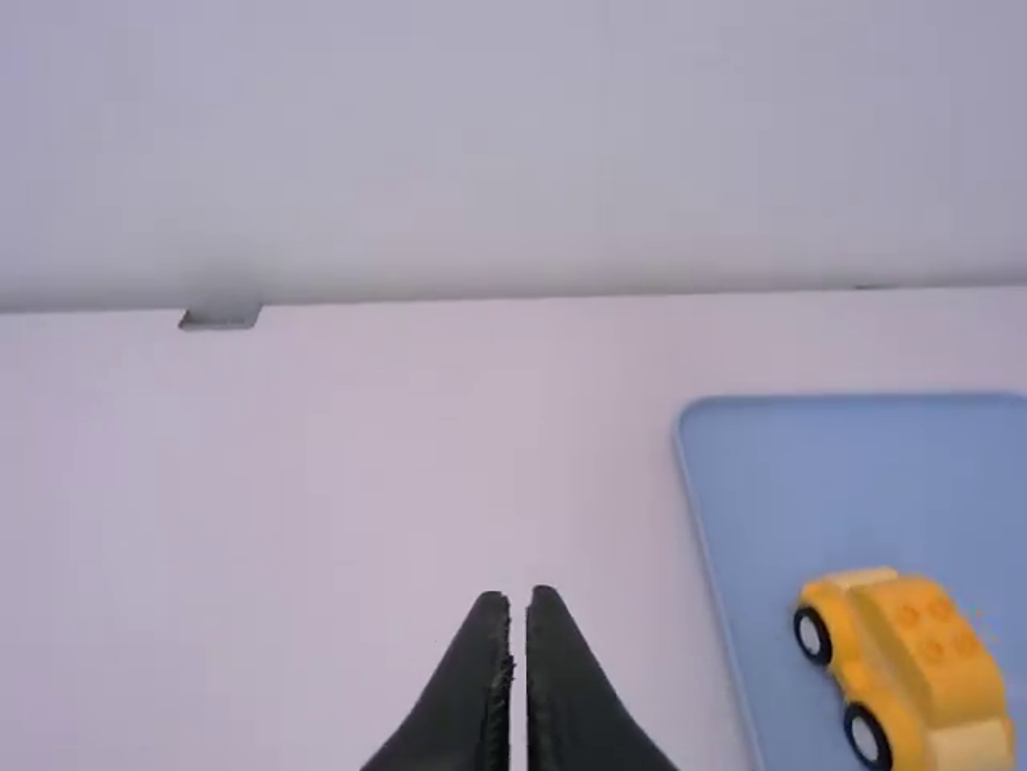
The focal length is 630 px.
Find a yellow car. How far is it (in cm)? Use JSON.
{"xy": [934, 651], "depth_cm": 26.2}
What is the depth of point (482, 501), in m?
0.397
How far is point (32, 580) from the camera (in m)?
0.362
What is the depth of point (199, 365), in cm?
49.4
